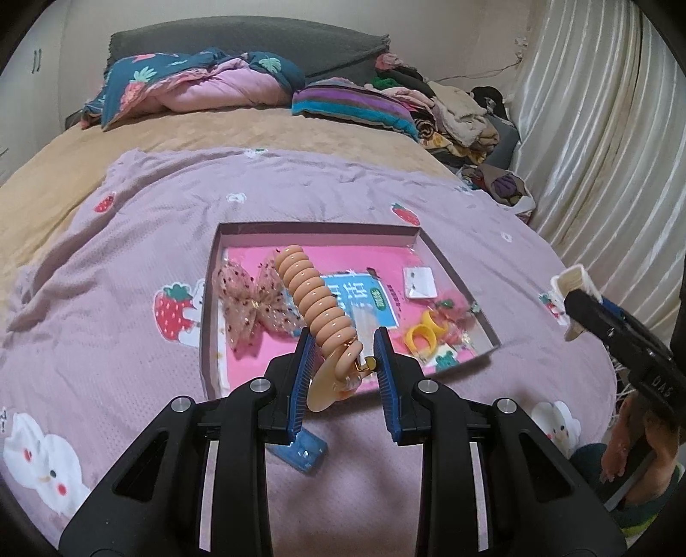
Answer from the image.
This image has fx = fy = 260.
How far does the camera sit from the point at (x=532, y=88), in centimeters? approx. 116.5cm
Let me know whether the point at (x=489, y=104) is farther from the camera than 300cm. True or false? false
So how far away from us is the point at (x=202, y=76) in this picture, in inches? approx. 30.7in
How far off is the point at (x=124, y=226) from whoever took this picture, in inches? approx. 10.8in
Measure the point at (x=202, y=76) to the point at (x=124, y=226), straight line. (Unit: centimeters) approx. 97.6cm
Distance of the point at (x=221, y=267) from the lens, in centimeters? approx. 23.9cm
